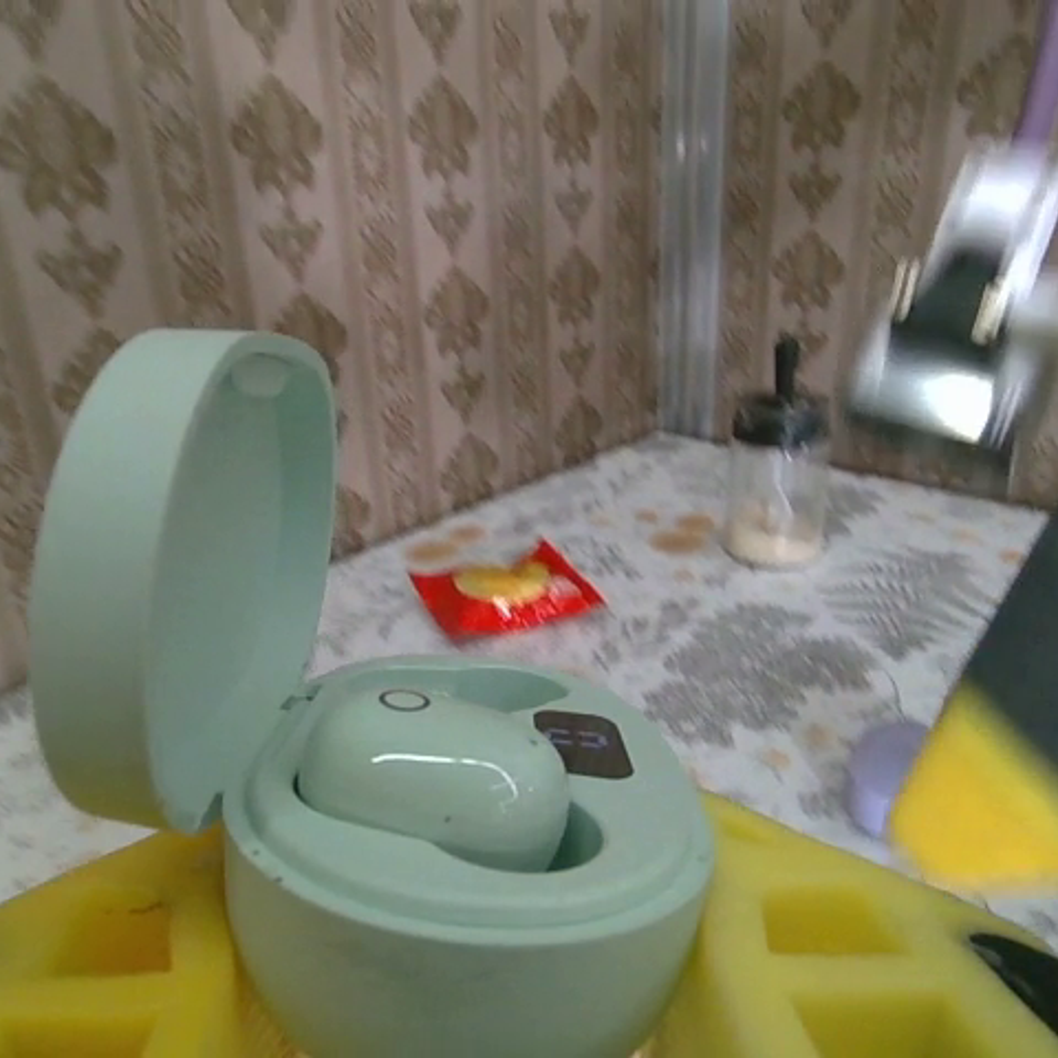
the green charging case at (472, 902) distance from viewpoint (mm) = 53
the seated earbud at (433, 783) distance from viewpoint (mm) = 62
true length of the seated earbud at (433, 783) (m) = 0.021
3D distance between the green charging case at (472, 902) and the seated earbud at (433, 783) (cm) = 1.0
